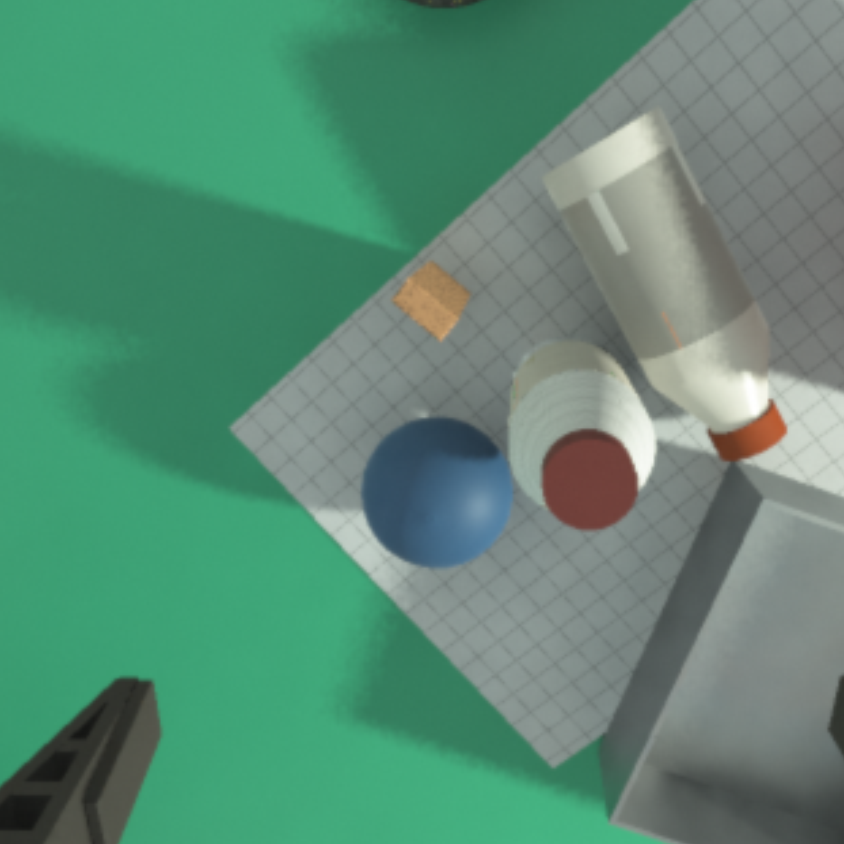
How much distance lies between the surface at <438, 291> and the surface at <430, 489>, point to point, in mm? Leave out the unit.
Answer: 79
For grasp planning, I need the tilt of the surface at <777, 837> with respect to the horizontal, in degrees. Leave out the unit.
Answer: 90
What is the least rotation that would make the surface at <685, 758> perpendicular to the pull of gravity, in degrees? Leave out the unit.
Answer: 1
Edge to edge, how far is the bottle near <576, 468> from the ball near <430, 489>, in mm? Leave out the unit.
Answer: 10
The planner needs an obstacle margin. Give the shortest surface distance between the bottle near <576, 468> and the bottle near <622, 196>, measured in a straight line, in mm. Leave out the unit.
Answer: 8
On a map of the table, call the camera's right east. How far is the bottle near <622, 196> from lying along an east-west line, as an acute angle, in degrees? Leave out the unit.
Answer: 59
